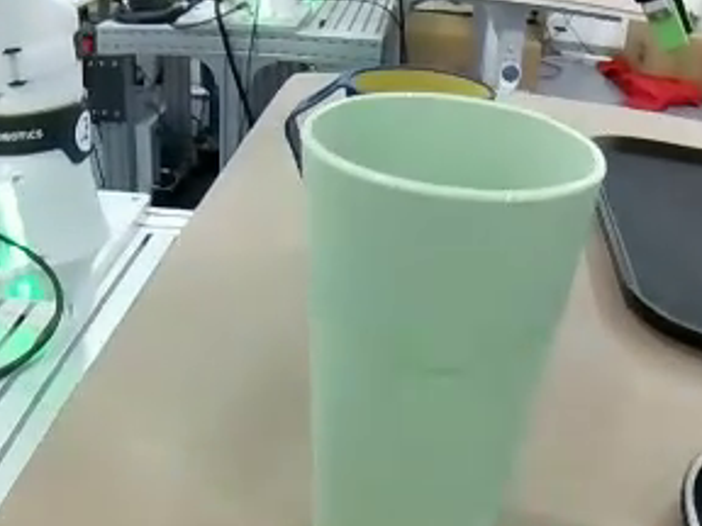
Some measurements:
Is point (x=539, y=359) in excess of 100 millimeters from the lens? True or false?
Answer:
True.
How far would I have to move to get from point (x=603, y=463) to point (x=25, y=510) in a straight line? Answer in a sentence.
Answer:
That's roughly 251 millimeters.
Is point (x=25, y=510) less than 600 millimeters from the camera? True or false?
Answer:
True.
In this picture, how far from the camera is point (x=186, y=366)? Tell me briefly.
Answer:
About 423 millimeters.
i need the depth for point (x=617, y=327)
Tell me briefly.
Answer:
486 millimeters or so.
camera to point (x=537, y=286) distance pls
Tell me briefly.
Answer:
239 millimeters, roughly.
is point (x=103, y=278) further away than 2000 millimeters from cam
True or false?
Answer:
False.
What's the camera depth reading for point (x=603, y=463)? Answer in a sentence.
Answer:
I'd estimate 377 millimeters.
